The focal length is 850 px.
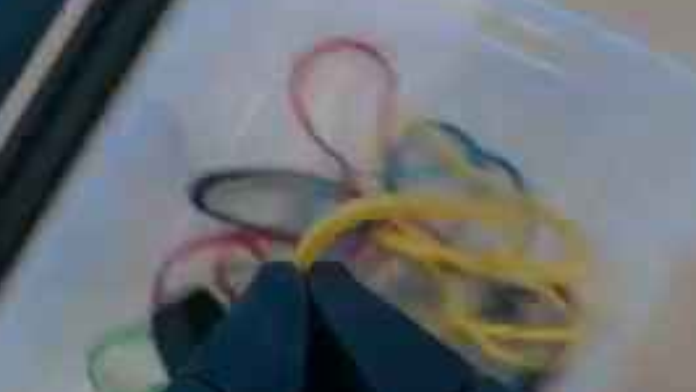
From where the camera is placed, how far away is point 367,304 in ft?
0.307

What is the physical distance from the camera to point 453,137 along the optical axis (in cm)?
28.8

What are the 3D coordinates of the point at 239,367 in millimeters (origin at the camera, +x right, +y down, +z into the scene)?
(-10, 15, 75)

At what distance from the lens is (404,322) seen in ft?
0.292

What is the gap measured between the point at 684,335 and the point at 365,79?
12.5 cm

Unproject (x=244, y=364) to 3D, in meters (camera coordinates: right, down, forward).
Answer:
(-0.009, 0.015, 0.076)

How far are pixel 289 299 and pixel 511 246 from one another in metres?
0.196

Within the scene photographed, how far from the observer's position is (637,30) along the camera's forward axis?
29.3cm

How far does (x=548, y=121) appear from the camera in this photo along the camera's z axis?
0.289 m

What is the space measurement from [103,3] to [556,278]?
177 mm

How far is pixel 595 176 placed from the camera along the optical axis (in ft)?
0.939

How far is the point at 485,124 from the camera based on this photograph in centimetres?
28.9

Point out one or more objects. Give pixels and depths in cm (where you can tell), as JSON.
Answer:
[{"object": "bin", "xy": [663, 134], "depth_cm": 28.8}, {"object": "yellow rubber band", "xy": [464, 241]}]

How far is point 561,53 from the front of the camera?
0.293 meters

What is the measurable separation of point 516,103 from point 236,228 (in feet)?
0.330
